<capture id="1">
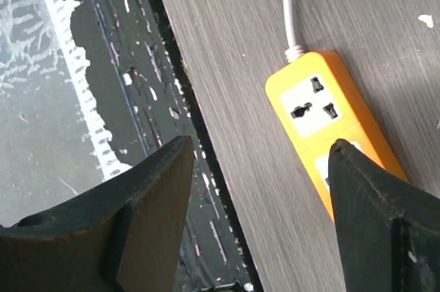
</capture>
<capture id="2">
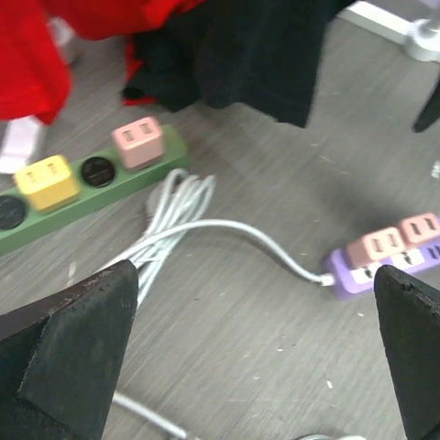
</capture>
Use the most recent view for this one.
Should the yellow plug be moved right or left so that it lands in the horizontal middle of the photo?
right
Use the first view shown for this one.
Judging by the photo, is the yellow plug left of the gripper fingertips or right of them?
right
